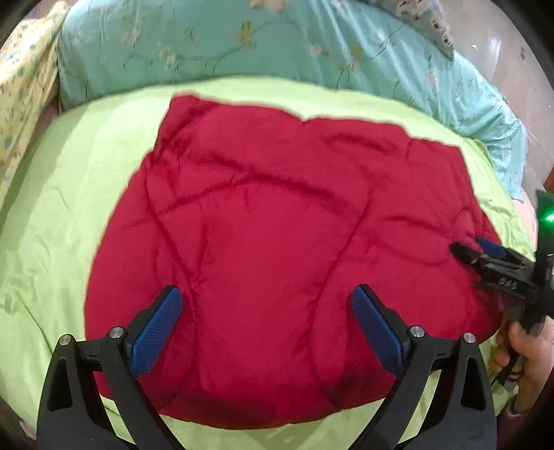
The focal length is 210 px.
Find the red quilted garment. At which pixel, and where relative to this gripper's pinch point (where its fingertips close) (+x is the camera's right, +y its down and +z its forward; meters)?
[277,225], offset (0.006, -0.035, -0.003)

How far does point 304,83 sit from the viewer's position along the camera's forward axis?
1.369ft

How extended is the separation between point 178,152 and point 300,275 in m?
0.138

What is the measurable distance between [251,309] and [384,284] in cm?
8.0

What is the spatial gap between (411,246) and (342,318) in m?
0.076

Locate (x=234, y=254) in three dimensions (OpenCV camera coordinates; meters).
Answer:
(-0.018, 0.015, 0.116)

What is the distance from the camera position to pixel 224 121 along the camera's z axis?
6.87 inches

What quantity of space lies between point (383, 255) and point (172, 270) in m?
0.131

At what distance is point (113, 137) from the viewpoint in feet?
0.938

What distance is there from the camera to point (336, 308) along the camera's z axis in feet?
0.344

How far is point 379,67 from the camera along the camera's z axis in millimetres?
372

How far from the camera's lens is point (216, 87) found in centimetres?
37.4

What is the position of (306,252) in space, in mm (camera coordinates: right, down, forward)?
(23, 15, 120)

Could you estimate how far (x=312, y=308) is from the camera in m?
0.105

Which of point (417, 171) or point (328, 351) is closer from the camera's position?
point (328, 351)

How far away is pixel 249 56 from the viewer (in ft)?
1.164

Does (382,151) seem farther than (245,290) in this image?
Yes

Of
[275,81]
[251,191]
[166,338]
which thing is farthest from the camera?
[275,81]
